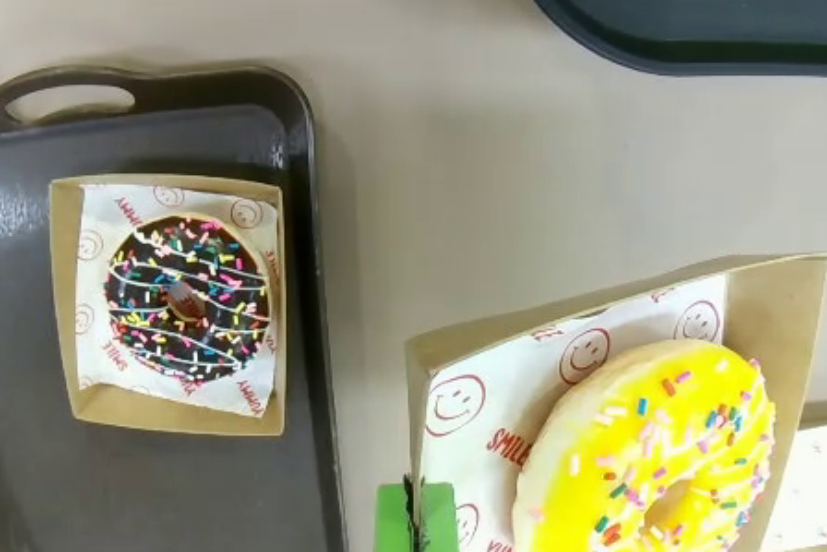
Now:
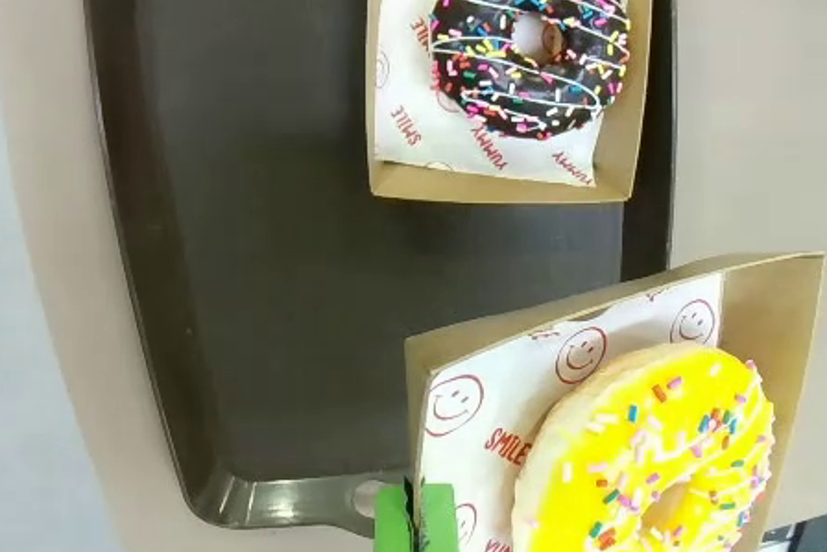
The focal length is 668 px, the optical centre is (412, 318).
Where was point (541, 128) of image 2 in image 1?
[190, 379]
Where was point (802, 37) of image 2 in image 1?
[511, 261]
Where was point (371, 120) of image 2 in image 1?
[72, 361]
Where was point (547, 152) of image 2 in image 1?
[231, 381]
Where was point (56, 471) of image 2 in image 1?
hidden
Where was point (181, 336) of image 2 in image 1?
out of view
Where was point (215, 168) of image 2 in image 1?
[0, 369]
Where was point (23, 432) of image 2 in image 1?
hidden
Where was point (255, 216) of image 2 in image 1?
[31, 407]
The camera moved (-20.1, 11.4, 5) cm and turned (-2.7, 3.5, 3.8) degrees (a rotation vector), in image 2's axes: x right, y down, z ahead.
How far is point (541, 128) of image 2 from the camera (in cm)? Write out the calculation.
Same point in image 1: (190, 379)
Lens distortion: too large to triangulate
Estimated depth ≈ 29.7 cm
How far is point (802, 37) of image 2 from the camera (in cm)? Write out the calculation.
Same point in image 1: (511, 261)
Lens distortion: too large to triangulate
Estimated depth ≈ 32.6 cm
